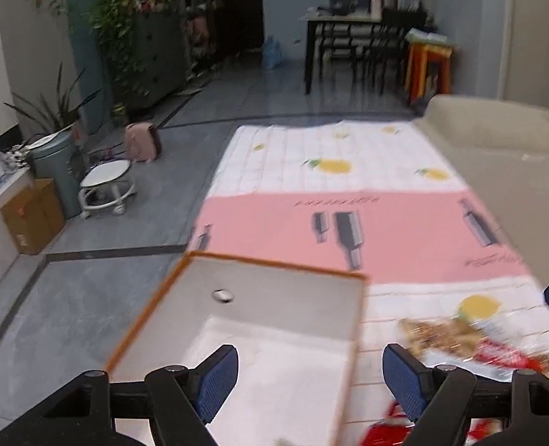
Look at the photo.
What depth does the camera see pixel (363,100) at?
9.6 feet
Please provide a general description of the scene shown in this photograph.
The photograph shows an indoor room with a grey floor, viewed over a surface with a pink and white covering. An open white box with a brown rim stands in the foreground beside several colourful packets, and two dark gripper fingers appear at the bottom edge. Furniture and potted plants are visible in the background.
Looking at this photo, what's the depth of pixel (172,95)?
12.0 feet
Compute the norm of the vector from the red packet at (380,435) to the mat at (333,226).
1.2 feet
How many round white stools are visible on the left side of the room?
One stool
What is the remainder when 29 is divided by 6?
The remainder is 5.
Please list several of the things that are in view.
Open box, packets, patterned covering, stool, potted plant, cardboard box, dark table, gripper fingers
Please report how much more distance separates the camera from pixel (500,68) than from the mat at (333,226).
4.8 feet
